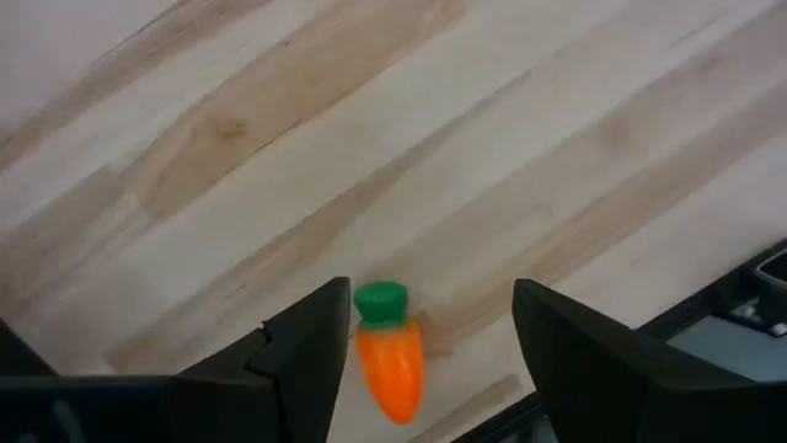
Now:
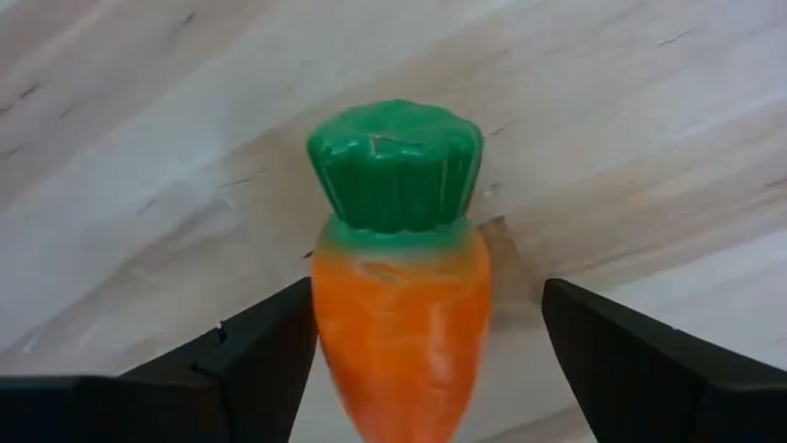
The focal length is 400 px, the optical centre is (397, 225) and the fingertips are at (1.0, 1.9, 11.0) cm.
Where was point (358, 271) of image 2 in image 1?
[372, 336]
